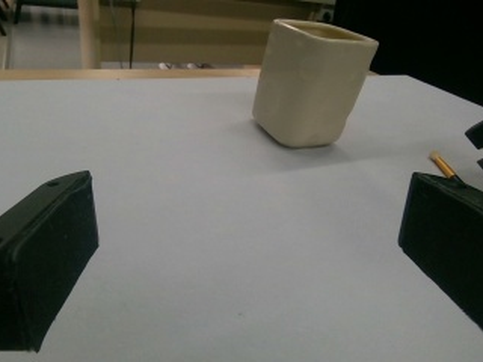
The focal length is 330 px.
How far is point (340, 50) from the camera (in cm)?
27.7
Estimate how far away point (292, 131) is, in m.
0.320
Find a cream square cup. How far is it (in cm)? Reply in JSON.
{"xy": [317, 56], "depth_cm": 27.7}
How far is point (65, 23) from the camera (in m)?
3.279
